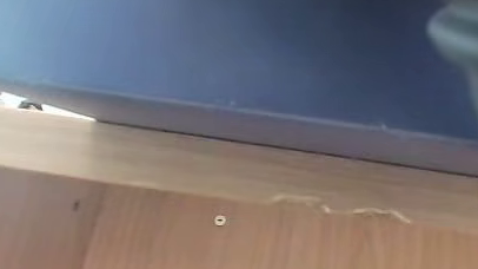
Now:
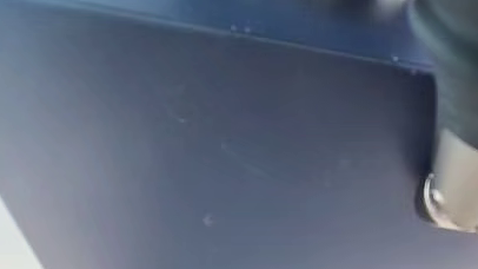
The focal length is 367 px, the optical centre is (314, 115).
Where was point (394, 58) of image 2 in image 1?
moved
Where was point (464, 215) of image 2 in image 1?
on the gripper
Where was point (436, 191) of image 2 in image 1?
on the gripper
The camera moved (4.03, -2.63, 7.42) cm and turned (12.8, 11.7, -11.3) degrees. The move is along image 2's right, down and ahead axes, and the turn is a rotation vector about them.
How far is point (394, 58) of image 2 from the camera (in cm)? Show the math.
Same point in image 1: it moved, so can't triangulate
Estimated depth ≈ 8.3 cm
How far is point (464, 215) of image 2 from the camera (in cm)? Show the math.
Same point in image 1: it moves with the camera, so can't triangulate
Estimated depth ≈ 9.1 cm
